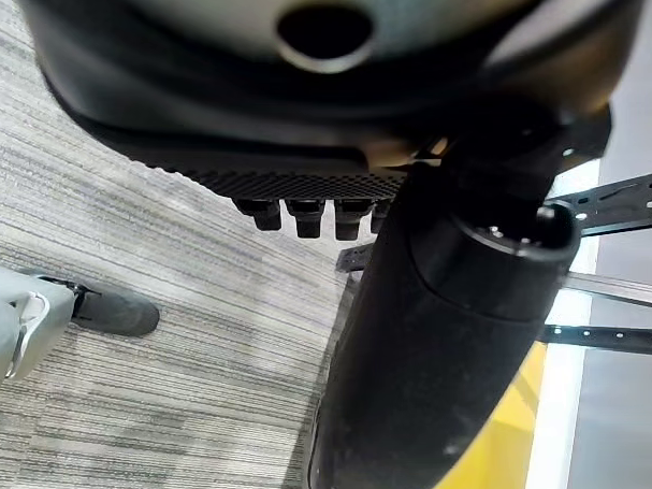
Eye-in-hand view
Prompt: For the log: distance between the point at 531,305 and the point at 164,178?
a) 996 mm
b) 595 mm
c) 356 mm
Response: b

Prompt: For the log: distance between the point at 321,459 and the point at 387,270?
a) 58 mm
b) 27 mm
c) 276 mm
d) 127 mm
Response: a

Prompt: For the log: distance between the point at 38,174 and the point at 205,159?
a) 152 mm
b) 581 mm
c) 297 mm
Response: b

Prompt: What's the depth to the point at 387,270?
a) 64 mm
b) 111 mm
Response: a

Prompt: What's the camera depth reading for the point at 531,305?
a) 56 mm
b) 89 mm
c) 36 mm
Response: a

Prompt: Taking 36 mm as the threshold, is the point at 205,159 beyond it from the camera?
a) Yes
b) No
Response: a

